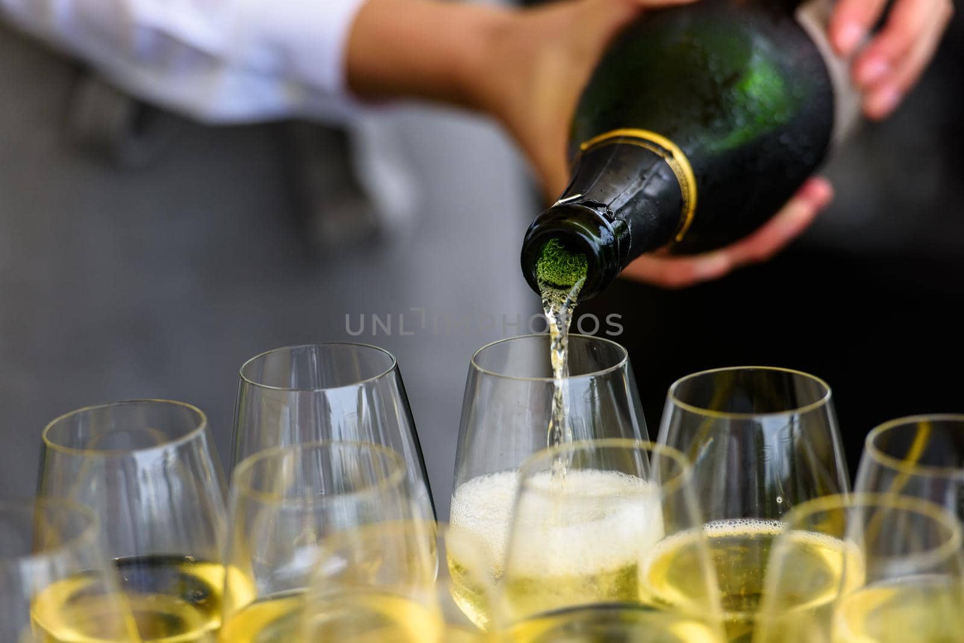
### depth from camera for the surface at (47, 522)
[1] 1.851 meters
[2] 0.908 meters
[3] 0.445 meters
[3] 0.445 meters

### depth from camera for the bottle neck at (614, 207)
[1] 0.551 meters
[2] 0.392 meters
[1] 0.551 meters

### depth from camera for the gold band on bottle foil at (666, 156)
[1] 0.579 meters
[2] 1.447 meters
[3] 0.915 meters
[1] 0.579 meters

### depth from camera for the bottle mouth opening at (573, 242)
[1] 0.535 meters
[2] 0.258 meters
[1] 0.535 meters

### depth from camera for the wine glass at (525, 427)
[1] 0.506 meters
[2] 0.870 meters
[1] 0.506 meters

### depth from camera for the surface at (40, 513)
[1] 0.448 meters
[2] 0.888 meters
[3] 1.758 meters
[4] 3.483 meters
[1] 0.448 meters

